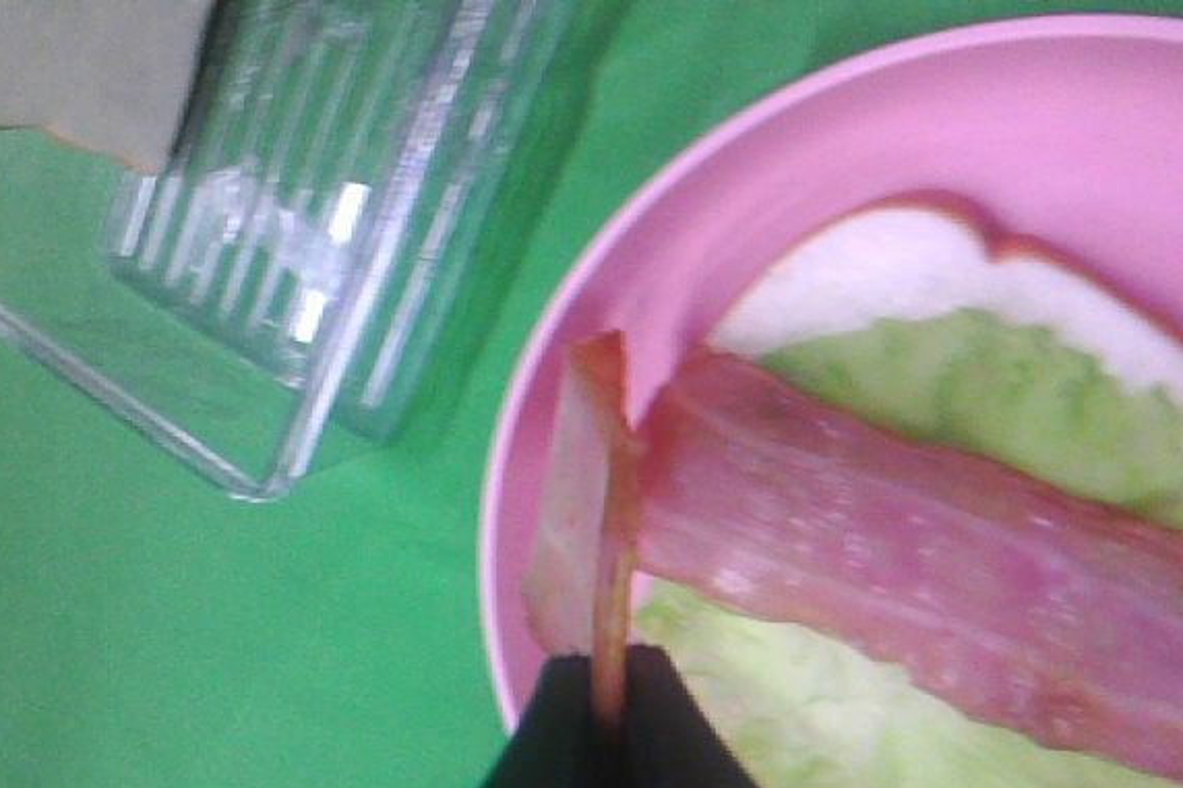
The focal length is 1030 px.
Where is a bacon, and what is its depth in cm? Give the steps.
Pixel: (1080, 625)
Opposite edges: (917, 684), (998, 466)
Size in the image = sqrt((998 - 917)^2 + (684 - 466)^2) = 233 px
Real size ≈ 4.4 cm
Distance from the camera = focal length * real size / size in the image = 1030 * 4.4 / 233 = 19.5 cm
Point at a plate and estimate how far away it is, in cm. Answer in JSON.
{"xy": [1095, 133], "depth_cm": 19.2}
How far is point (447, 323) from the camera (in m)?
0.268
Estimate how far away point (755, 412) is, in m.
0.202
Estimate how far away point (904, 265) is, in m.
0.195
